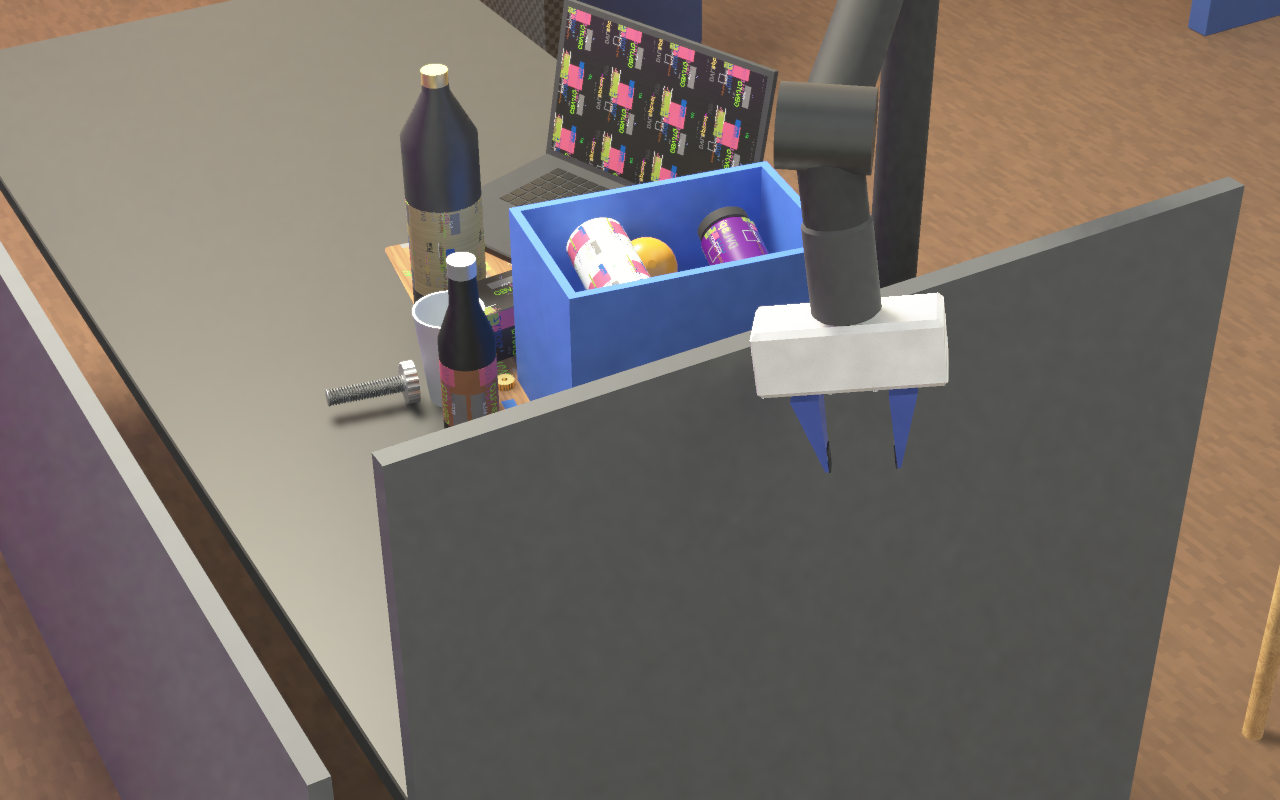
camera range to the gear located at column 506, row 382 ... 2.2 meters
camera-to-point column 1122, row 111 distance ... 4.3 meters
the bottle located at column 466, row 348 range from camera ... 2.0 meters
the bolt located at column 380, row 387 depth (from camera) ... 2.1 meters
